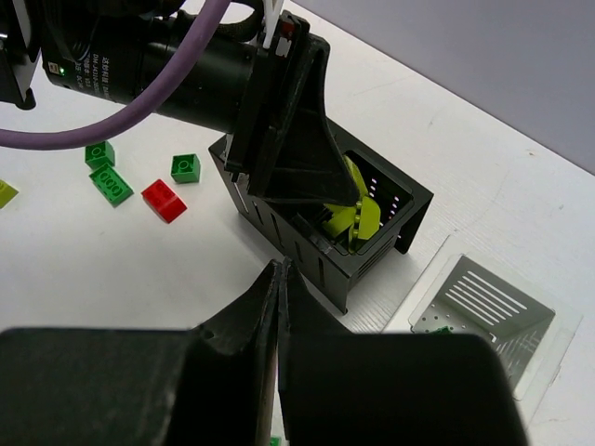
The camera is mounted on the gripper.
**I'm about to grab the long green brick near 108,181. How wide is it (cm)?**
3.1cm.

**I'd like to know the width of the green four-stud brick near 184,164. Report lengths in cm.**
3.9cm.

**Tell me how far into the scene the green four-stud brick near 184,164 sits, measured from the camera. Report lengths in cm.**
49.1cm.

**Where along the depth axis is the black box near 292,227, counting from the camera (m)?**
0.312m.

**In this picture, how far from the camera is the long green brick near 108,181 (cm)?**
50.0cm.

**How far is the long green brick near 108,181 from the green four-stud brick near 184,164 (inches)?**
4.4in.

